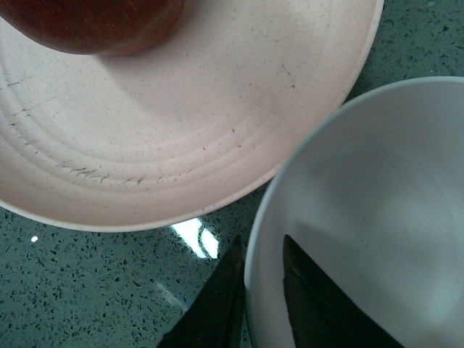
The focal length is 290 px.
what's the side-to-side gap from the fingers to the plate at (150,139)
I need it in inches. left 2.0 in
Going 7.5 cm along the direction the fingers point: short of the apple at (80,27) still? nope
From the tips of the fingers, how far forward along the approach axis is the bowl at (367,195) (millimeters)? approx. 35 mm
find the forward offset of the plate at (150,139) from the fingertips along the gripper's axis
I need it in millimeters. approx. 60 mm
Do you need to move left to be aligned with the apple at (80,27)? yep
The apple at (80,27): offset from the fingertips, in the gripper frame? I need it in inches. left 2.3 in, up 2.6 in, forward 1.3 in
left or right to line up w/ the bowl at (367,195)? right
